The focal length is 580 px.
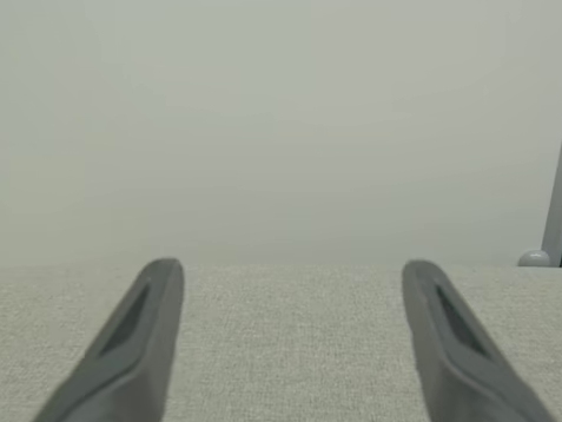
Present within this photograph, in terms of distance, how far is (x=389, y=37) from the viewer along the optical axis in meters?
0.675

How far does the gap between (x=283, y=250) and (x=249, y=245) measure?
4.8 centimetres

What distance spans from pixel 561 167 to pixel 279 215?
0.364 m

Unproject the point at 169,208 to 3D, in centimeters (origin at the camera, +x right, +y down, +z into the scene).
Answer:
(-15.1, -0.3, 79.6)

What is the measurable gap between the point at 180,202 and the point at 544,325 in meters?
0.529

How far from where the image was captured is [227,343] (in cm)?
36.7

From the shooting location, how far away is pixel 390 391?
1.031 feet

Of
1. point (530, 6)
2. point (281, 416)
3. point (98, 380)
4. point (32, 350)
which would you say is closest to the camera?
point (98, 380)

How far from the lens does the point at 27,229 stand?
2.734 feet

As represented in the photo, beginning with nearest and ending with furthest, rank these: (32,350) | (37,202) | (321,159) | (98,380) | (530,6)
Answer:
(98,380), (32,350), (530,6), (321,159), (37,202)

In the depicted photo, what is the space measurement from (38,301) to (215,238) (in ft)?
1.228

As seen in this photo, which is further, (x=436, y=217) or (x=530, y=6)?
(x=436, y=217)

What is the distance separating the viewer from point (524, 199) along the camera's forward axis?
2.401 ft

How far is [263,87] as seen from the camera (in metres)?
0.717

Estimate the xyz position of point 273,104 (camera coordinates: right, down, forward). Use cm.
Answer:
(-0.8, -13.1, 72.3)

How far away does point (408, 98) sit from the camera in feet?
2.296

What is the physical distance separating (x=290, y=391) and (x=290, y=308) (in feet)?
0.311

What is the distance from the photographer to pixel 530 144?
704 mm

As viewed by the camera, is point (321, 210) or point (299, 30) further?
point (321, 210)

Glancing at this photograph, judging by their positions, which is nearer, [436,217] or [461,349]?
[461,349]

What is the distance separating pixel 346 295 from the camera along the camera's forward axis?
1.390 feet

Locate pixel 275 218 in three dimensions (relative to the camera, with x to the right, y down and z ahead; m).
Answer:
(-0.007, 0.011, 0.784)

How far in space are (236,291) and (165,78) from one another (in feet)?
1.253
